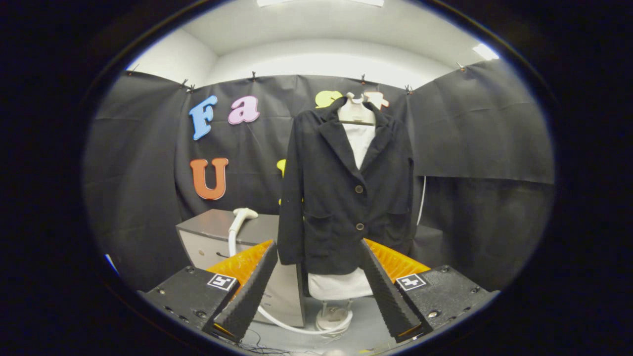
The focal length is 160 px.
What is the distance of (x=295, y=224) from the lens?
0.441m

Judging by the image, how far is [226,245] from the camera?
425 mm

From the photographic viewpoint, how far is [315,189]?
17.67 inches

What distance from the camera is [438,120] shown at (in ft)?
2.315

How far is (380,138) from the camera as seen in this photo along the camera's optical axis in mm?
478

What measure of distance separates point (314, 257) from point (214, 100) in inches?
49.50

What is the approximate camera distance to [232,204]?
0.874m

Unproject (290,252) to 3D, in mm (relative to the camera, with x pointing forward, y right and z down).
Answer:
(433, -94, 258)

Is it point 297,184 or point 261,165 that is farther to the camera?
point 261,165

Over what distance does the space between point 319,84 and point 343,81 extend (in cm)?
18.6

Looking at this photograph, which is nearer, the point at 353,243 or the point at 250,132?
the point at 353,243

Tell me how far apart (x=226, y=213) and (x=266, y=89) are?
2.990 ft

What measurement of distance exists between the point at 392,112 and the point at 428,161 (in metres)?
0.487

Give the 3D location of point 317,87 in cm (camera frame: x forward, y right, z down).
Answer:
(91.7, -2.3, -72.4)

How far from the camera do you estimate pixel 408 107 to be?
96.3cm

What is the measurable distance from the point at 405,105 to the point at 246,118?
3.733 ft

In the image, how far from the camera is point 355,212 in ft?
1.484

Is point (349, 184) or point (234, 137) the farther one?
point (234, 137)

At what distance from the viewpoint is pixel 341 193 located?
453 mm

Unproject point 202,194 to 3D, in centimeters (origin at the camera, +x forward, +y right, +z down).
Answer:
(84.0, -79.1, 11.2)

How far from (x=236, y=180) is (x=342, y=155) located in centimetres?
71.8
